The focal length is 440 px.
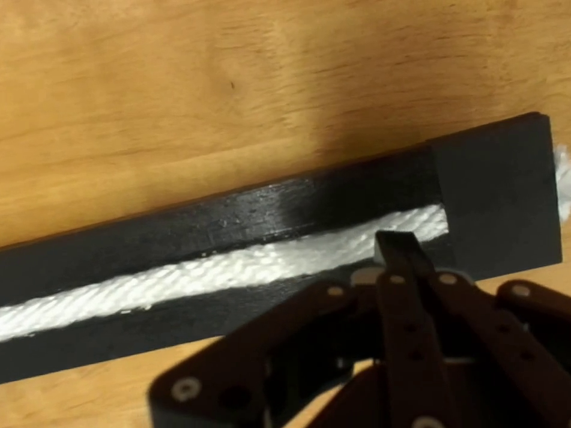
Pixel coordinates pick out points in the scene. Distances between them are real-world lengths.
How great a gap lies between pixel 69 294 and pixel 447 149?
0.628 feet

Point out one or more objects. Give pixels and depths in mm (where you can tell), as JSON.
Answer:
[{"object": "white tuft", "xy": [570, 183], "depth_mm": 189}, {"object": "white string", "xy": [173, 285]}]

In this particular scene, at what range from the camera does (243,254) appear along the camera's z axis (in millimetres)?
210

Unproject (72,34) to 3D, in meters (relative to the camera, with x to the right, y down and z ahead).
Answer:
(-0.112, -0.095, 0.242)

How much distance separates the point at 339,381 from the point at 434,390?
4.8cm

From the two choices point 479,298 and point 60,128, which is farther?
point 60,128

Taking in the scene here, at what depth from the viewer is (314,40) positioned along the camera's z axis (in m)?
0.229

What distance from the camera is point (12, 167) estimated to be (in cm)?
26.7

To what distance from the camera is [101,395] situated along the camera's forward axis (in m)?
0.307

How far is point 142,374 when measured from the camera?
300mm

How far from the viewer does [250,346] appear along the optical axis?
0.098 metres

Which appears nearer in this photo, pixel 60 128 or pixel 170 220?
pixel 170 220

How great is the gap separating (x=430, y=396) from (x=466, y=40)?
204mm

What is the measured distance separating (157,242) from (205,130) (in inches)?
2.82

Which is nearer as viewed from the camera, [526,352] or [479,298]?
[526,352]

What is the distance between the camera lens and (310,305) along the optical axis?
0.370 feet

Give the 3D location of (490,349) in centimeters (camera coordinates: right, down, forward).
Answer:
(4.2, 2.8, 8.8)

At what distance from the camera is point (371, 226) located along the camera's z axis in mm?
201
